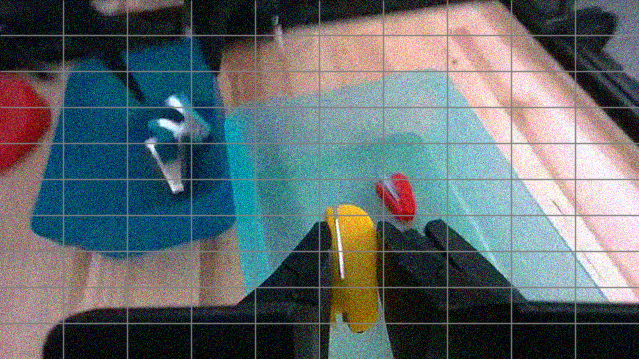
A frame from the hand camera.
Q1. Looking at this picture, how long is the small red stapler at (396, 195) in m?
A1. 0.041 m, roughly.

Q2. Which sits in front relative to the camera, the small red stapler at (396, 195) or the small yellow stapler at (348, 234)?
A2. The small yellow stapler is nearer.

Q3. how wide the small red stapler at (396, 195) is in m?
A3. I'd put it at 0.026 m.

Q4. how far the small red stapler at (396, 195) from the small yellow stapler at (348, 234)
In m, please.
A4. I'd say 0.178 m.

